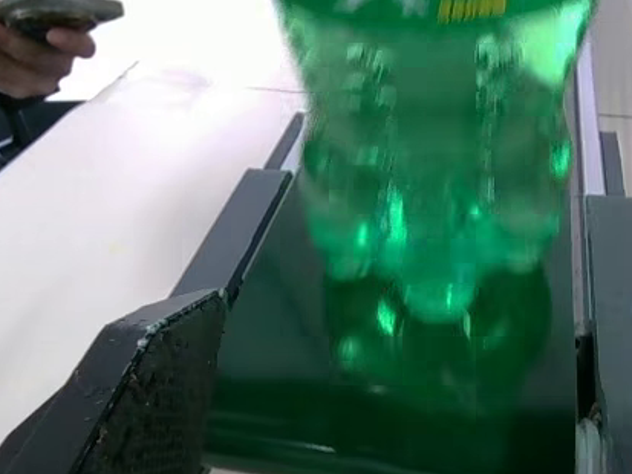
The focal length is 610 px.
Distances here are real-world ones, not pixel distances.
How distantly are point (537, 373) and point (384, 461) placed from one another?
0.038m

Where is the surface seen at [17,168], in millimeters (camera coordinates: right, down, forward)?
(-162, -37, 348)

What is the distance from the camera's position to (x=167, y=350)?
0.259ft

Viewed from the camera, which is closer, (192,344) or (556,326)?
(192,344)

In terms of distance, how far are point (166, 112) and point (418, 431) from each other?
0.305m

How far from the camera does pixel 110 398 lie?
0.066m

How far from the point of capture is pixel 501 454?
11.4cm

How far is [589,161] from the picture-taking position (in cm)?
17.4

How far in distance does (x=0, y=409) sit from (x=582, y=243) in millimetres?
206

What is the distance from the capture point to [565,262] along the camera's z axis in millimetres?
146

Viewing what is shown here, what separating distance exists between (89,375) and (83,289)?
21.2cm

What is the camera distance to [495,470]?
0.113 metres

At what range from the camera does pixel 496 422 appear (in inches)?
4.71

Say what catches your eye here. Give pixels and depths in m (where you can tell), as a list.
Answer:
- phone (19, 26): 0.505 m
- bottle (432, 126)

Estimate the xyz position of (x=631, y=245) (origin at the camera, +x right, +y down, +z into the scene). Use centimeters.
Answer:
(7.9, 0.2, 14.4)

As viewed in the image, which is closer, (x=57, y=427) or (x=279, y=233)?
(x=57, y=427)

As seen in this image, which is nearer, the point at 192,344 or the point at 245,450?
the point at 192,344

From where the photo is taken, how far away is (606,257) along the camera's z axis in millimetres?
141
